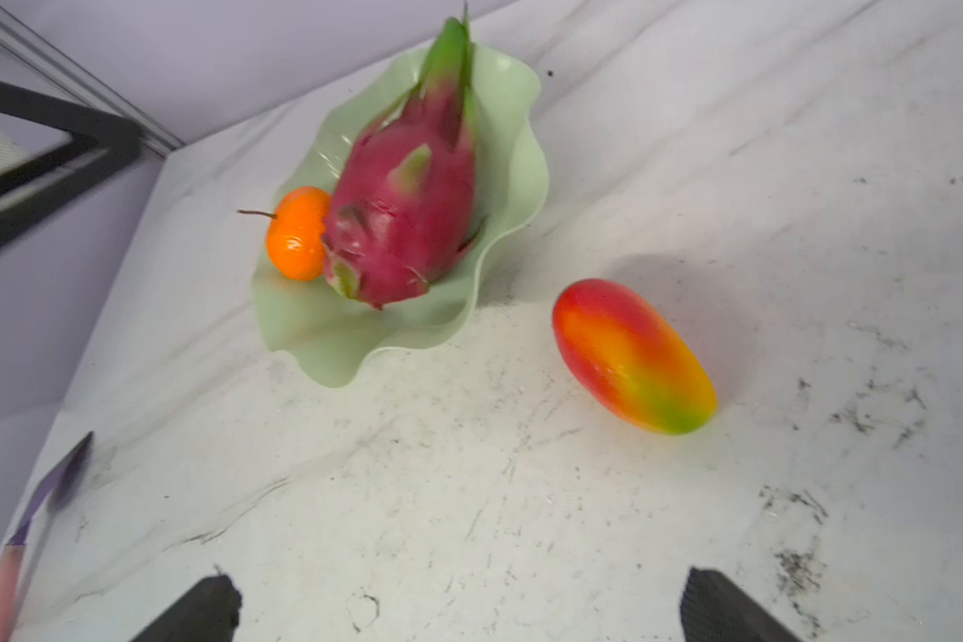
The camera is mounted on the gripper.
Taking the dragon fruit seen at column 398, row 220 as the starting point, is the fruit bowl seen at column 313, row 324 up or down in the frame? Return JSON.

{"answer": "down"}

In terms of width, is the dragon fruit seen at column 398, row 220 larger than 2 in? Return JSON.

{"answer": true}

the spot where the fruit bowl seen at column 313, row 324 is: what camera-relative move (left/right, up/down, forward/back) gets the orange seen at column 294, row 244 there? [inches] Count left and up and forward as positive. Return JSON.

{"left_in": -0.3, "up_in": -2.0, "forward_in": 0.5}

